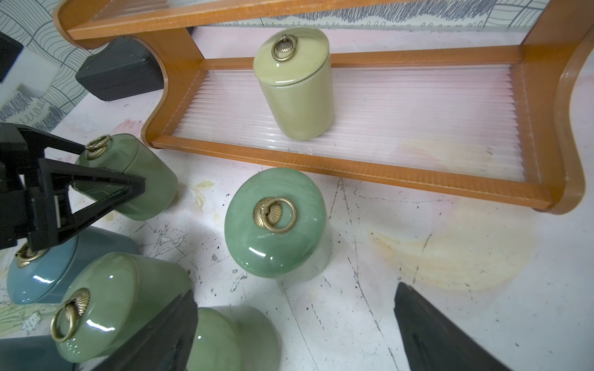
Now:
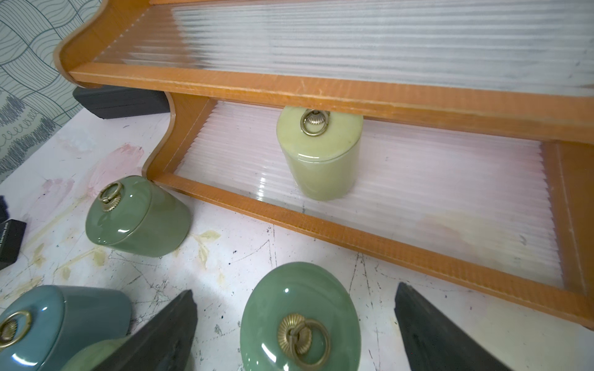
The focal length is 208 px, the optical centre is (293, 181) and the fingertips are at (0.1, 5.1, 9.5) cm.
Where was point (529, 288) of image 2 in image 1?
[489, 184]
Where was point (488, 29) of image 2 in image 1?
out of view
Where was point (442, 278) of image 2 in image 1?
[411, 186]
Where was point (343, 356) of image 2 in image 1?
[307, 224]
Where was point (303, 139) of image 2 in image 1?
[275, 66]
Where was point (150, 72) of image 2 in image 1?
[136, 16]
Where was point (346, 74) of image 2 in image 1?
out of view
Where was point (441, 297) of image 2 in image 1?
[413, 208]
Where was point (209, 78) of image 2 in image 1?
[185, 10]
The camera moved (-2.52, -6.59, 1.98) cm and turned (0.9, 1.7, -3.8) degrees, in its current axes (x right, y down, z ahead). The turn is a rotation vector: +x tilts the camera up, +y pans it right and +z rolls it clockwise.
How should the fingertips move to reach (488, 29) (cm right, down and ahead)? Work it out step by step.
In image 1: out of view, so can't triangulate
Estimated depth ~ 12.8 cm
Right of the camera ~ 12.0 cm
Down from the camera ~ -8.8 cm
From the fingertips = (right, down, depth) - fingertips = (12.0, -8.8, 12.8) - (0.1, 5.1, 9.5) = (11.9, -13.9, 3.3) cm
Between the fingers? no
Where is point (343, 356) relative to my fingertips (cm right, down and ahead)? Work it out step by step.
In image 1: (307, 224)
Lens distortion: small
With the camera's turn undone = (307, 224) rotated by (-0.9, -1.7, 3.8) degrees = (298, 228)
Disparity in y = 228 - 356 = -128 px
Pixels from centre = 228 - 181 = 47 px
Depth = (focal length * move down - pixels from centre * move ahead) / disparity = (208 * (-6.59) - 47 * 1.98) / (-128) = (-1370.72 - 93.06) / (-128) = -1463.78 / (-128) = 11.4 cm
Right of the camera ~ 2.7 cm
Down from the camera ~ 9.0 cm
From the fingertips = (right, down, depth) - fingertips = (2.7, 9.0, 11.4) - (0.1, 5.1, 9.5) = (2.6, 3.9, 1.9) cm
Between the fingers? no
